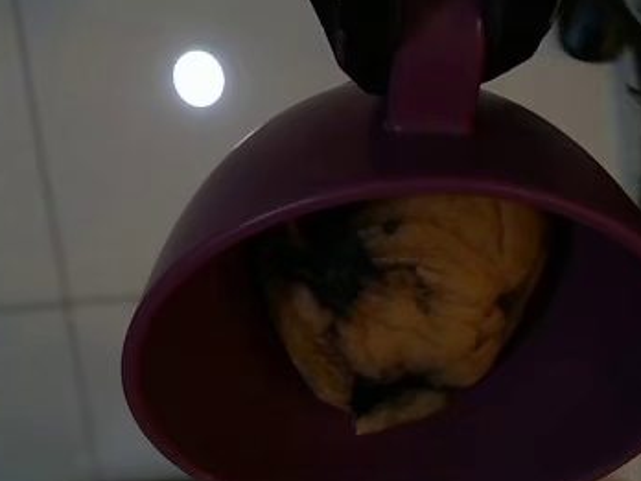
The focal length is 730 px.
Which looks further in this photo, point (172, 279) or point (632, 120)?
point (632, 120)

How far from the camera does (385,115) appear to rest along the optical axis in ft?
0.33

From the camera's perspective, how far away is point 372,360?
14.0 centimetres

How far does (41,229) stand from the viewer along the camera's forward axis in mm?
715

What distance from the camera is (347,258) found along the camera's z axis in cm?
13.4

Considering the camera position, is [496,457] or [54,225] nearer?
[496,457]

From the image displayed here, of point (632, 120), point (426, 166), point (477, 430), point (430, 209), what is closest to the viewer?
point (426, 166)

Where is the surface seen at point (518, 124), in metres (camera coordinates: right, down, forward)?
(0.030, -0.018, 0.108)

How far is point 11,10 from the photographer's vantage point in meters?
0.68

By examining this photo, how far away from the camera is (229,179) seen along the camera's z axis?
0.12m

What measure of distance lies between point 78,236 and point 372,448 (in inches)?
23.59

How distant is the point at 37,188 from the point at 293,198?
668 millimetres

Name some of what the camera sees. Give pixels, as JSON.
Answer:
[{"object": "purple bowl", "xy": [597, 345]}]

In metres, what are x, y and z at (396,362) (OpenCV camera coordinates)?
(0.014, 0.022, 0.139)

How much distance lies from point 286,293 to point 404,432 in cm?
4.6

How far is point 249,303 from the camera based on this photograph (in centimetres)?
16.6

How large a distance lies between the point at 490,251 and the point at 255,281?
0.06 metres

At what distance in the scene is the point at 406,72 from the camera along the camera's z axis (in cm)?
8.9
